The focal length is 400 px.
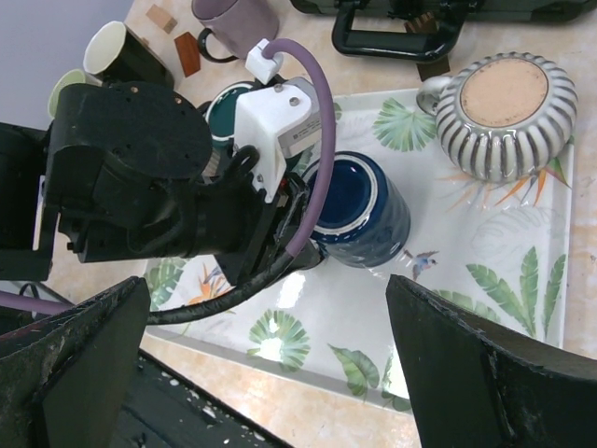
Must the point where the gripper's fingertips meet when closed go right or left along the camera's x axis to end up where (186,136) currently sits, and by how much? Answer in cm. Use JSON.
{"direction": "left", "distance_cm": 4.2}

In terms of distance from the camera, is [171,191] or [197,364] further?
[197,364]

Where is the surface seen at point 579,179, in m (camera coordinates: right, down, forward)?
(0.234, -0.037, 0.346)

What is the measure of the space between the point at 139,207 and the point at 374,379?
0.871 ft

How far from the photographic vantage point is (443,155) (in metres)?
0.398

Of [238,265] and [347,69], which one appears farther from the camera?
[347,69]

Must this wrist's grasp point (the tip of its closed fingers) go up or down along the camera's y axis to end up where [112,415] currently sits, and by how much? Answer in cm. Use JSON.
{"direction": "down", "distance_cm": 3.4}

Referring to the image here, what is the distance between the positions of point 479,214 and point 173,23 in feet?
1.919

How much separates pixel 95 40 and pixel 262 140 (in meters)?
0.457

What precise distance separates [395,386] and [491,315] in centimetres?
10.0

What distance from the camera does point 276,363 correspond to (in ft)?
1.332

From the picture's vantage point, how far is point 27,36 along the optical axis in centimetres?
67.7

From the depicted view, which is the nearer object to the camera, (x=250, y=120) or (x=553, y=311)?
(x=250, y=120)

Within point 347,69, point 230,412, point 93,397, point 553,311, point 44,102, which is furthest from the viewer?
point 44,102

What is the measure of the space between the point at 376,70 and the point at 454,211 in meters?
0.195

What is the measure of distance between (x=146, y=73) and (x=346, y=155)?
384 mm

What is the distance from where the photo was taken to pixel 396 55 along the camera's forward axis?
1.347ft

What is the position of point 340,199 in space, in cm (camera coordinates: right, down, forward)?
(3.4, -2.0, 33.4)

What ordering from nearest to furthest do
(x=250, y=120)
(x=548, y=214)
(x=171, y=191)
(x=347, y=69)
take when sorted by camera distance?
(x=171, y=191), (x=250, y=120), (x=548, y=214), (x=347, y=69)

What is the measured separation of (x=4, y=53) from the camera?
25.71 inches

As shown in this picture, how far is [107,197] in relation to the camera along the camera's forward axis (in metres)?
0.193

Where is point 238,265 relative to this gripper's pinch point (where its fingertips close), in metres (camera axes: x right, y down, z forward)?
(-0.032, 0.009, 0.144)

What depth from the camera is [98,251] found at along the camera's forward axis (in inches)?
8.95

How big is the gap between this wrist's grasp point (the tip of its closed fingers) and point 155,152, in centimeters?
8.1

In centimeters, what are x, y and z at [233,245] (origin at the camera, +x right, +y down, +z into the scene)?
(-4.6, 1.5, 28.1)

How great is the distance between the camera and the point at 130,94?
18.3 centimetres

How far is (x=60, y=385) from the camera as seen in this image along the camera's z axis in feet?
0.274
